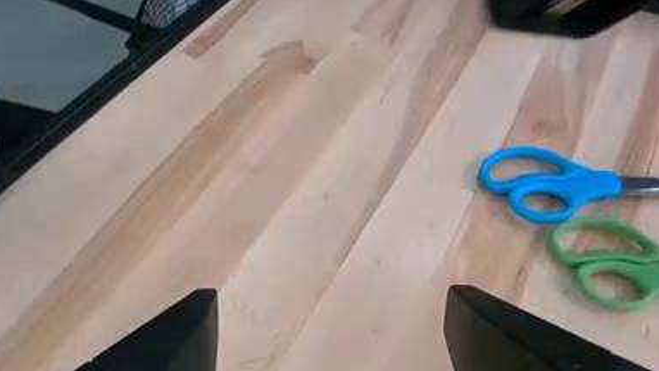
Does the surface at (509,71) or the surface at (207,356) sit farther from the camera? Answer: The surface at (509,71)
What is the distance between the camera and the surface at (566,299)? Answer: 287 mm
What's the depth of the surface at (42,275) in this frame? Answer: 272 mm
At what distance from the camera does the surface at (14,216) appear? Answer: 294 mm
